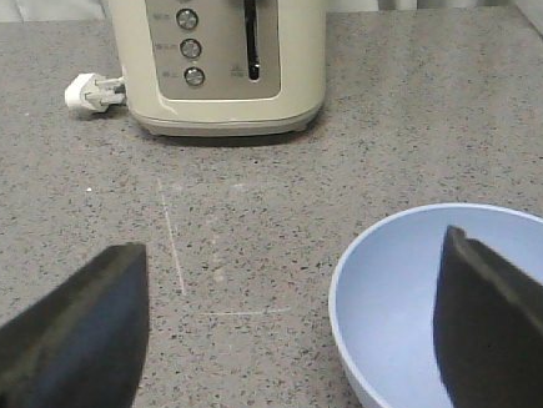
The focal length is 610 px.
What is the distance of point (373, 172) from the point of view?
421 mm

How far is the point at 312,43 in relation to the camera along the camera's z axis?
0.40 m

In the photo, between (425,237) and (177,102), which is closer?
(425,237)

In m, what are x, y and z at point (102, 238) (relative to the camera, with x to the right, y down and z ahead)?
(-0.103, 0.021, 0.383)

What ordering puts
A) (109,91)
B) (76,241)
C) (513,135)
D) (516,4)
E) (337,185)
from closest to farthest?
(76,241)
(337,185)
(513,135)
(109,91)
(516,4)

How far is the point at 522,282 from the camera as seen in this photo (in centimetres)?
9.3

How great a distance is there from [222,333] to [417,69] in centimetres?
31.9

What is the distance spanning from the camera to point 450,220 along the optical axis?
30.8 cm

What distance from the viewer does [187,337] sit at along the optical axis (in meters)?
0.32

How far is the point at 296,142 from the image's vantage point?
0.45 metres

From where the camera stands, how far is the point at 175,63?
0.40 meters

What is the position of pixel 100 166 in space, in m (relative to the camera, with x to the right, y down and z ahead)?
(-0.122, -0.027, 0.441)

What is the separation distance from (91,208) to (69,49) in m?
0.25

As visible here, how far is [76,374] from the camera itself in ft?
0.28

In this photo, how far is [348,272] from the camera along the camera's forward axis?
28.3 cm

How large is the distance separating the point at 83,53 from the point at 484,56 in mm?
378

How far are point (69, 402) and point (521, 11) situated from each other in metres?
0.65

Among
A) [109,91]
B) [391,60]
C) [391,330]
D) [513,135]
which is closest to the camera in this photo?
[391,330]

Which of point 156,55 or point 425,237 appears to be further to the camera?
point 156,55

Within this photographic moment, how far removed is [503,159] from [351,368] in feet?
0.82

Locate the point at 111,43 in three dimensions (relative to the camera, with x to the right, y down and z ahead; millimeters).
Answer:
(-159, -160, 600)

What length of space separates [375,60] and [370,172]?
171 mm

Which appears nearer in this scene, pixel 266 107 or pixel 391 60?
pixel 266 107
